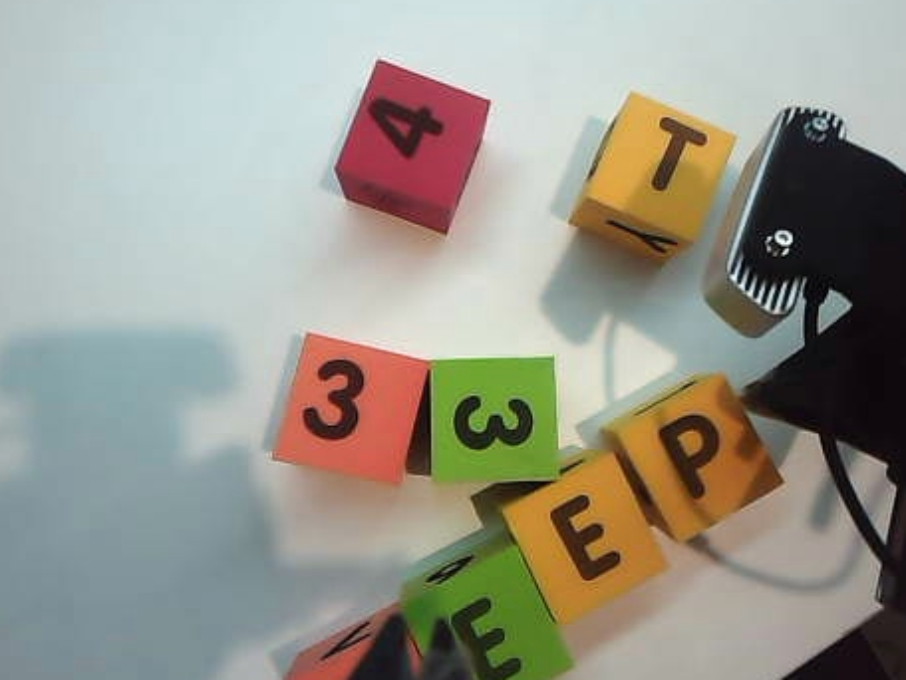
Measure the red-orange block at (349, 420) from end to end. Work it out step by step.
True span ≈ 4.9 cm
Edge pixels: (337, 470), (368, 346)
Apparent span = √((368 - 337)² + (470 - 346)²) = 128 px
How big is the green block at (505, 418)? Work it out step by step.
True span ≈ 4.9 cm
Edge pixels: (432, 418), (555, 418)
Apparent span = 555 - 432 = 123 px
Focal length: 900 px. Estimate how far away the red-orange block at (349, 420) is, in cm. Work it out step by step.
Distance from the camera = focal length × true span / apparent span = 900 × 4.9 / 128 = 34.5 cm
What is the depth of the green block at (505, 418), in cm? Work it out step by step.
Distance from the camera = focal length × true span / apparent span = 900 × 4.9 / 123 = 35.9 cm
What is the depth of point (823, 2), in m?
0.453
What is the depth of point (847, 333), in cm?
30.0
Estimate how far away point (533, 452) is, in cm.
35.9
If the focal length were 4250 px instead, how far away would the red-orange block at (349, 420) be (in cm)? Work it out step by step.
Distance from the camera = focal length × true span / apparent span = 4250 × 4.9 / 128 = 162.7 cm
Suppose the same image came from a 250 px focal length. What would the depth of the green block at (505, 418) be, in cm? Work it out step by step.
Distance from the camera = focal length × true span / apparent span = 250 × 4.9 / 123 = 10.0 cm
